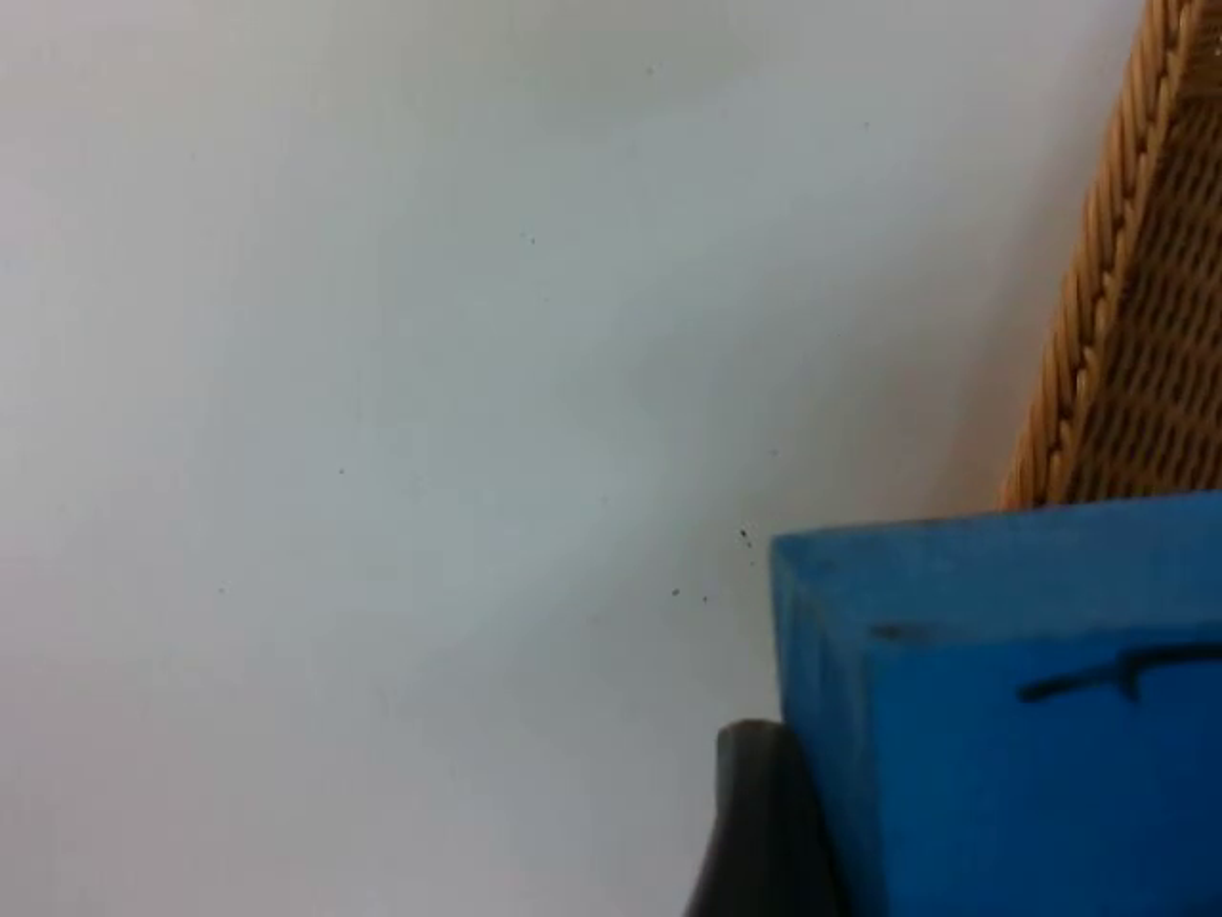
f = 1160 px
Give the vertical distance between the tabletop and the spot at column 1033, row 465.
65 mm

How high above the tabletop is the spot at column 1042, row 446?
65 mm

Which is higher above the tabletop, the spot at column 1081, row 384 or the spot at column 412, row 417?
the spot at column 1081, row 384

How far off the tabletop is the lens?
334 mm

